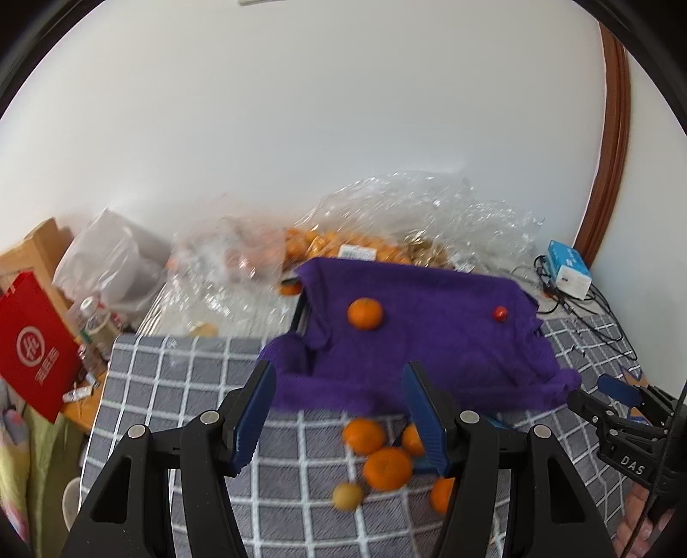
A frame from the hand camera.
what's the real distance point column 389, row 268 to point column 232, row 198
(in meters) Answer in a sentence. The straight-line distance between point column 389, row 268 and point column 232, row 198 is 0.318 metres.
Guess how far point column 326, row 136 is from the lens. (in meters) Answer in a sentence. The photo places point column 326, row 136 at a depth of 0.385 metres.
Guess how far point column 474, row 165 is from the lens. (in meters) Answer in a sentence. Point column 474, row 165 is at a depth of 0.409 metres.
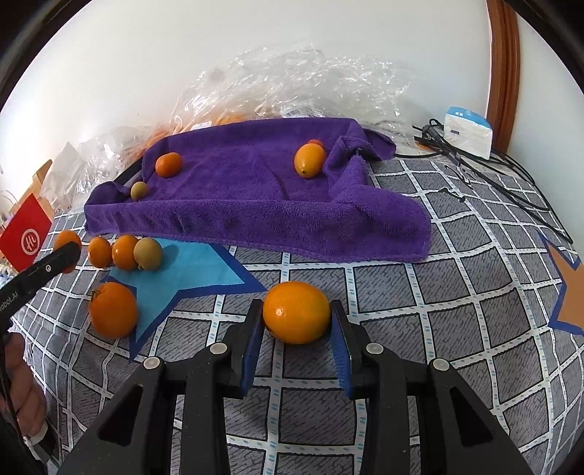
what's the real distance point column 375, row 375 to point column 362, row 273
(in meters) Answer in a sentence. The straight-line distance between point column 375, row 375 and point column 362, row 273 is 0.085 metres.
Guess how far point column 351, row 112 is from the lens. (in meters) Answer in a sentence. The photo places point column 351, row 112 at a depth of 0.322 metres.
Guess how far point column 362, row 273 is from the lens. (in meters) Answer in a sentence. Point column 362, row 273 is at a depth of 0.143 metres.
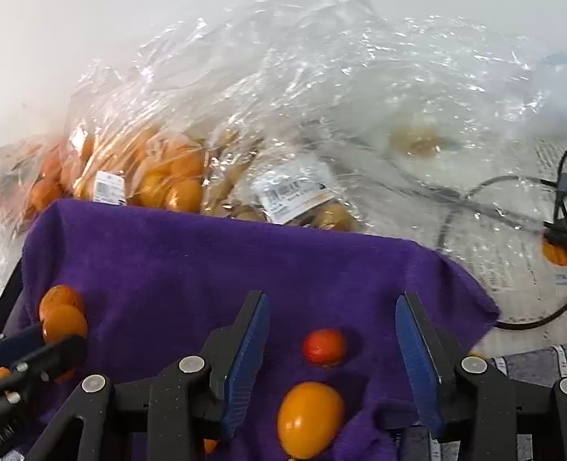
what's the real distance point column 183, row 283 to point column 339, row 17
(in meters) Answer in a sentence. The straight-line distance between point column 183, row 283 and point column 339, row 17 is 0.230 metres.
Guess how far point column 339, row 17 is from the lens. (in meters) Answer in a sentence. The photo places point column 339, row 17 at a depth of 0.221 metres.
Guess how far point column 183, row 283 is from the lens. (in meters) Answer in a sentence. Point column 183, row 283 is at a depth of 0.234 metres.
